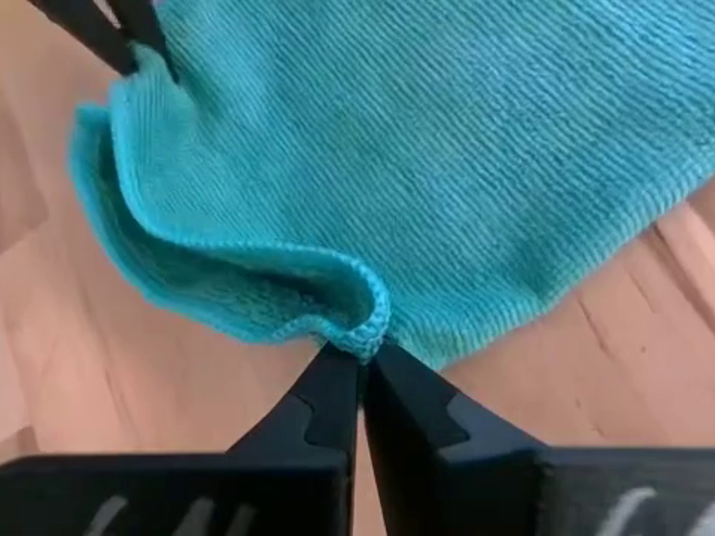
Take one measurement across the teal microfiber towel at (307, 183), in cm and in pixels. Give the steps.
Actual span ≈ 17.9 cm
Opposite edges: (76, 183), (700, 183)
Apparent span = 700 - 76 = 624 px
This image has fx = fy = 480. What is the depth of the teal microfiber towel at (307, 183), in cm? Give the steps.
Distance = focal length * actual span / apparent span = 480 * 17.9 / 624 = 13.8 cm
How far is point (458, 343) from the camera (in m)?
0.127
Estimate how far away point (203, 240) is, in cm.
14.4
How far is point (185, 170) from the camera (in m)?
0.155
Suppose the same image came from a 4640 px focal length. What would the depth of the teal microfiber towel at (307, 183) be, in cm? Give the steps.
Distance = focal length * actual span / apparent span = 4640 * 17.9 / 624 = 133.1 cm
